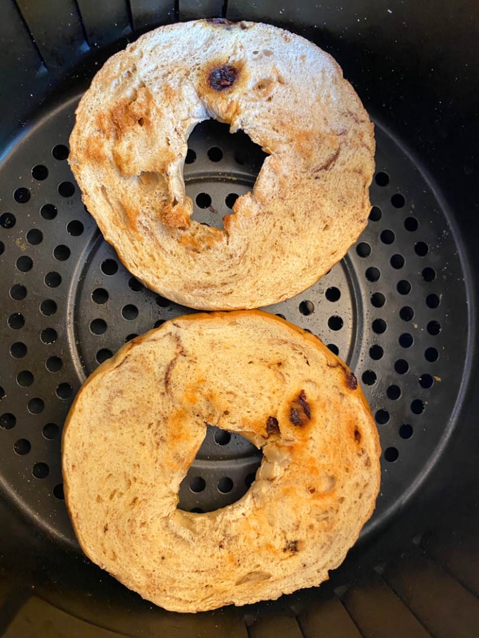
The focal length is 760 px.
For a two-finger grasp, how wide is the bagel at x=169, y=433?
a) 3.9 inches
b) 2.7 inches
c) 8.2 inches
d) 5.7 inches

a

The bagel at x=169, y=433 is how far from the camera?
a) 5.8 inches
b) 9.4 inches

b

